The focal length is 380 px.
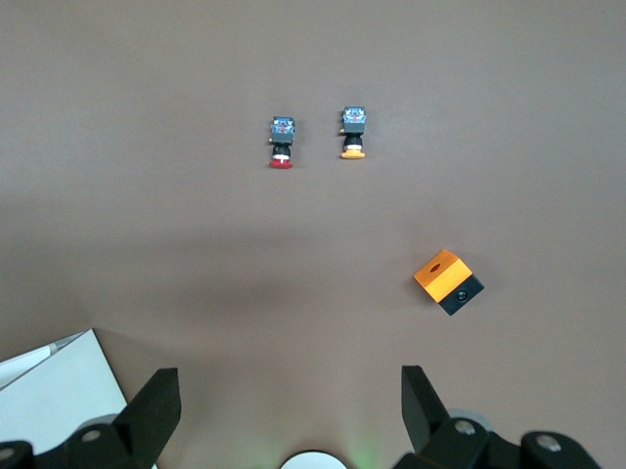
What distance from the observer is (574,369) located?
692 millimetres

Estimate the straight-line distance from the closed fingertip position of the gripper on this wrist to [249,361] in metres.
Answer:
0.569

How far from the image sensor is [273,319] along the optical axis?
68.1 cm

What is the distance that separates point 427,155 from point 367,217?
0.470 ft

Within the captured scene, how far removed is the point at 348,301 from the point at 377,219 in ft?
0.506

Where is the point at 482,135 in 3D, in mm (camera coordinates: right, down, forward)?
(277, -167, 623)

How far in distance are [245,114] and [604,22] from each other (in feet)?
1.924

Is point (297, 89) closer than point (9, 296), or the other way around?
point (297, 89)

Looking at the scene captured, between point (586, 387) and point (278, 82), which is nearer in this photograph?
point (278, 82)

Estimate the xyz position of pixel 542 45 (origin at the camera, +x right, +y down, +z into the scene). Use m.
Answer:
(0.362, -0.304, 0.597)

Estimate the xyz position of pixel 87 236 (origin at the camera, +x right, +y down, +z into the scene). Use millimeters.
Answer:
(-400, 2, 659)

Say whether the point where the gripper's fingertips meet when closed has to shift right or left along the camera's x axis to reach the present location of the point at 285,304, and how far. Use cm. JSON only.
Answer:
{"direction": "left", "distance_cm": 4.3}

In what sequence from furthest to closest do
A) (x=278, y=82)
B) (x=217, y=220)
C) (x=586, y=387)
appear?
(x=586, y=387) > (x=217, y=220) > (x=278, y=82)

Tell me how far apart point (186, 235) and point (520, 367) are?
25.66 inches

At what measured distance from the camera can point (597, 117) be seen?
615 millimetres

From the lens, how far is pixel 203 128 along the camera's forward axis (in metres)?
0.626

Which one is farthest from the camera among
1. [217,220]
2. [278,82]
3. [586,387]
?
[586,387]

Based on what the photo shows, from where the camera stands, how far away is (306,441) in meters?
0.723

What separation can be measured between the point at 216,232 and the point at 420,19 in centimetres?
47.9

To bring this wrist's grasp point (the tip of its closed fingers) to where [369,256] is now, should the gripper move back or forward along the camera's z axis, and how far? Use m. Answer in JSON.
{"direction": "forward", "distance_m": 0.496}

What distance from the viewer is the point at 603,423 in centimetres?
71.0

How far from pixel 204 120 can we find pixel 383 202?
1.078 feet

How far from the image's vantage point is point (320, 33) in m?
0.598

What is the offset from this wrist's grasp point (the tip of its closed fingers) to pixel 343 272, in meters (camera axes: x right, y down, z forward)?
(0.061, 0.004, 0.501)

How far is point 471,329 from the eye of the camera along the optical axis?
0.681 m

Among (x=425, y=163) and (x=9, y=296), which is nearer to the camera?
(x=425, y=163)

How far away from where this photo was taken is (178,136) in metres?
0.629
